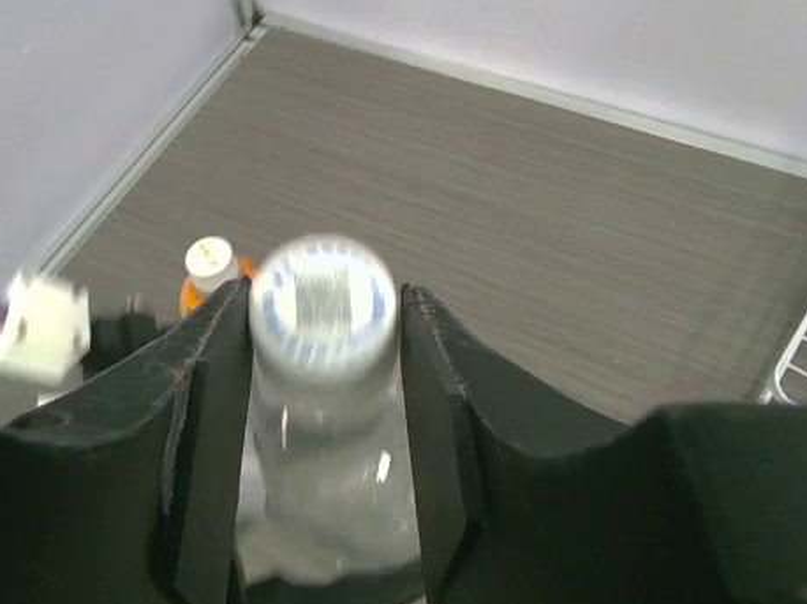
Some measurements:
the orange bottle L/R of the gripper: left
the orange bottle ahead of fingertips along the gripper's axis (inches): 6.5
